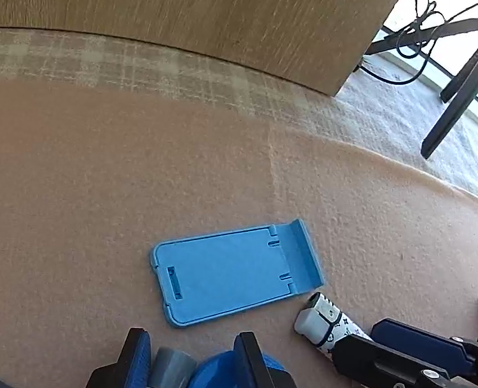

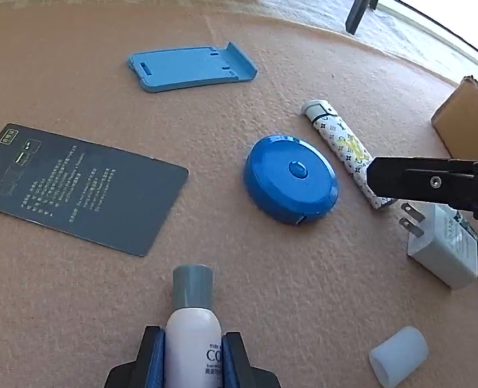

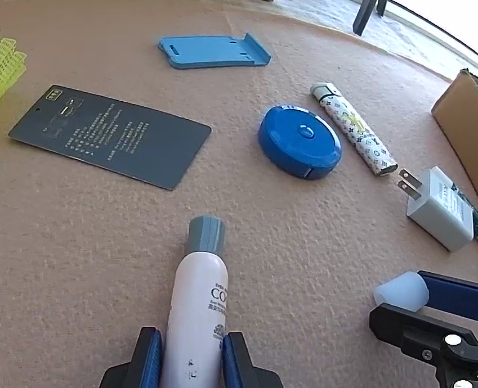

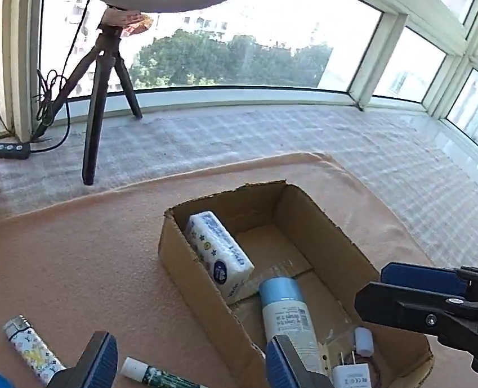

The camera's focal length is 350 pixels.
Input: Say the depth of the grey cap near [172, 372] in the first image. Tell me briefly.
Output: Somewhere near 11 centimetres.
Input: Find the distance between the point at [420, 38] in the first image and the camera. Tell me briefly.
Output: Close to 30 centimetres.
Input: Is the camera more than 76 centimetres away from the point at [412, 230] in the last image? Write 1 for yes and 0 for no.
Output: 0
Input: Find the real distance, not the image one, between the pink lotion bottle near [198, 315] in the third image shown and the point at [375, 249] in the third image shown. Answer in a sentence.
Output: It comes to 11 centimetres.
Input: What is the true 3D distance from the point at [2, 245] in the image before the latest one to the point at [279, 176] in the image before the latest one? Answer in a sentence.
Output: I get 14 centimetres.
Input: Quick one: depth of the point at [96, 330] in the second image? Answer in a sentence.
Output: It's about 11 centimetres away.
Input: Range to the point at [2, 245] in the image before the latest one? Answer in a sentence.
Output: I'd estimate 12 centimetres.
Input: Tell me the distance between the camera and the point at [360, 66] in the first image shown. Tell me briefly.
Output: 32 centimetres.
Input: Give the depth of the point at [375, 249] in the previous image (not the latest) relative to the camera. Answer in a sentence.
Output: It's roughly 18 centimetres from the lens.
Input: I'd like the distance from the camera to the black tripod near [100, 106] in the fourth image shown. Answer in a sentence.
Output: It's 39 centimetres away.
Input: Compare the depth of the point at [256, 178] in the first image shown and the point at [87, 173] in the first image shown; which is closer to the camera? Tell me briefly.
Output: Closer: the point at [87, 173] in the first image shown
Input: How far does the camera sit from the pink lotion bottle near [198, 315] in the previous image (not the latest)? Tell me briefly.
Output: Maybe 11 centimetres.
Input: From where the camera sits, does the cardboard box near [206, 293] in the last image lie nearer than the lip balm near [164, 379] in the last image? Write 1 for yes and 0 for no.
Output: 0
